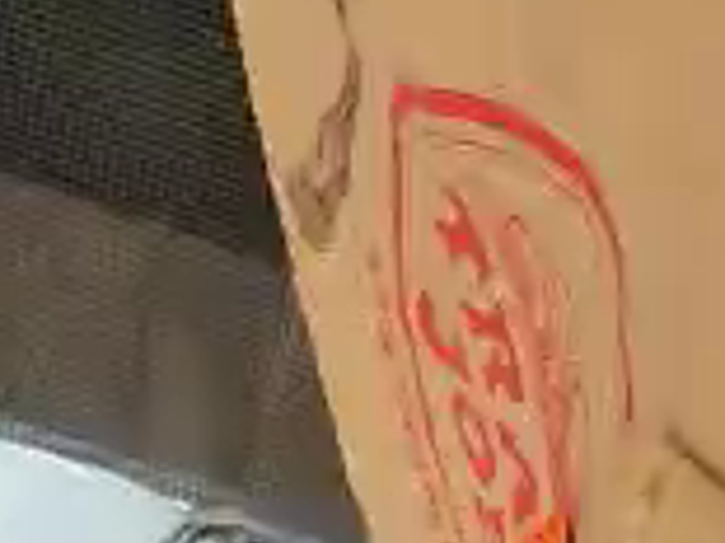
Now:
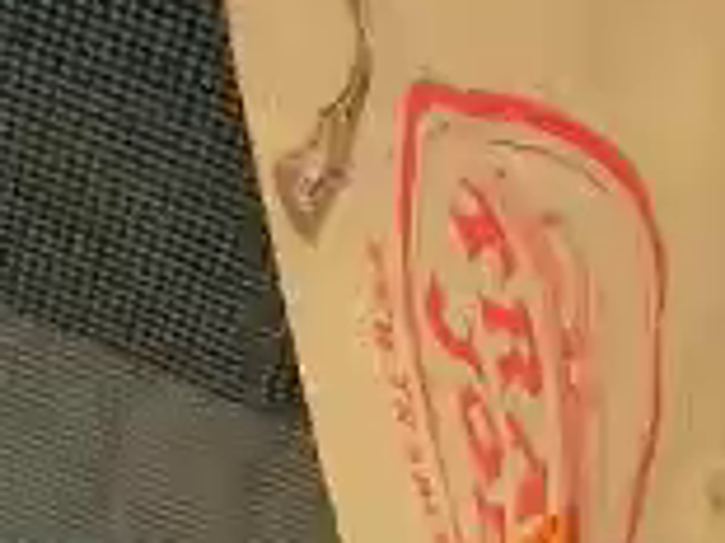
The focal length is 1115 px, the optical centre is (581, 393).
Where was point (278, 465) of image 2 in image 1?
[281, 313]
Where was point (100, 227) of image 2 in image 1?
[134, 133]
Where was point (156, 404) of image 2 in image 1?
[186, 270]
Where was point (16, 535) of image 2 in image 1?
[61, 401]
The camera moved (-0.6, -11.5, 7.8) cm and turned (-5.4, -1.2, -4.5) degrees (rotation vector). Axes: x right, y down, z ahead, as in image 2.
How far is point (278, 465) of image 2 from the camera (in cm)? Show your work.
In image 1: (281, 313)
Lens distortion: small
Corrected for the turn = (281, 313) rotated by (5.4, 1.2, 4.5) degrees = (314, 184)
Shift in y = 184 - 465 = -281 px
Pixels from centre = 184 - 393 = -209 px
Depth = (focal length · move down - pixels from centre · move ahead) / shift = (1115 · (-11.5) - (-209) · 7.8) / (-281) = (-12822.5 - (-1630.2)) / (-281) = -11192.3 / (-281) = 39.8 cm
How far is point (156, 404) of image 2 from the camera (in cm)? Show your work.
In image 1: (186, 270)
Lens distortion: small
Corrected for the turn = (186, 270) rotated by (5.4, 1.2, 4.5) degrees = (221, 133)
Shift in y = 133 - 404 = -271 px
Pixels from centre = 133 - 393 = -260 px
Depth = (focal length · move down - pixels from centre · move ahead) / shift = (1115 · (-11.5) - (-260) · 7.8) / (-271) = (-12822.5 - (-2028)) / (-271) = -10794.5 / (-271) = 39.8 cm
